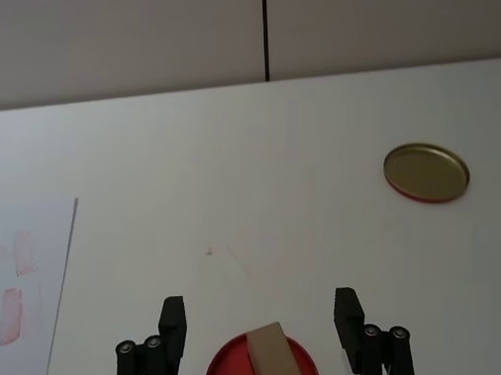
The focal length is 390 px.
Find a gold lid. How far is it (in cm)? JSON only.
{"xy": [426, 172], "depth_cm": 30.9}
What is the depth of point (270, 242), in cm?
28.3
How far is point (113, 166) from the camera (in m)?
0.337
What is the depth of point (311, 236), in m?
0.283
